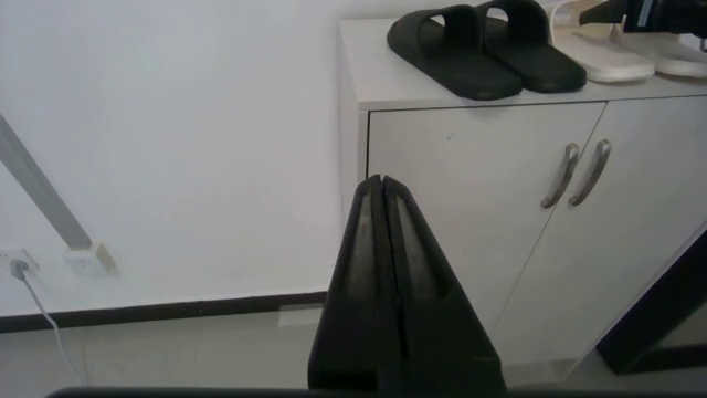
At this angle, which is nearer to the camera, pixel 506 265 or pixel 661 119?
pixel 661 119

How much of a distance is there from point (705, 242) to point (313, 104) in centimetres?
65.6

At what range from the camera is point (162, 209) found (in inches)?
25.80

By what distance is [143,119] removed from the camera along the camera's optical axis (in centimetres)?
54.8

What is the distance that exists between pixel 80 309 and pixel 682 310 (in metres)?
1.200

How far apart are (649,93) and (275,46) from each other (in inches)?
17.27

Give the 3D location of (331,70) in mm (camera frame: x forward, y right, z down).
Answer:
(532, -30, -194)

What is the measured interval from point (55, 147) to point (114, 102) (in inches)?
5.27

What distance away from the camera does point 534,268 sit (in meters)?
0.486

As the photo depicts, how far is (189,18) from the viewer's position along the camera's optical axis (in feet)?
1.556

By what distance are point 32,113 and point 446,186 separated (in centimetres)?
59.5

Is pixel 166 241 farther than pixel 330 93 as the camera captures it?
Yes

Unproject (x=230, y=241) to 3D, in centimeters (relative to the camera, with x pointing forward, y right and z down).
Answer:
(72.3, -24.4, 7.9)

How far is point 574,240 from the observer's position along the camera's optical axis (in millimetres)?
460

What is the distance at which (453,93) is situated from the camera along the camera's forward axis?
30.7 cm

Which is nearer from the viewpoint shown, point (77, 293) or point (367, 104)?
point (367, 104)

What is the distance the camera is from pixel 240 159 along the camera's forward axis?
60.9 cm

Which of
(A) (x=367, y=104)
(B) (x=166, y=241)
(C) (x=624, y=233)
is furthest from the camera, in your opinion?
(B) (x=166, y=241)

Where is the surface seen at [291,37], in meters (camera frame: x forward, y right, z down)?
(0.502, -0.085, -0.230)

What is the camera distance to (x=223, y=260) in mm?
756

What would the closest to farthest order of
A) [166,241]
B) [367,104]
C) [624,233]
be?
[367,104] → [624,233] → [166,241]

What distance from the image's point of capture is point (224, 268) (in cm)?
77.1

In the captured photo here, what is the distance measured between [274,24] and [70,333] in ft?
2.759
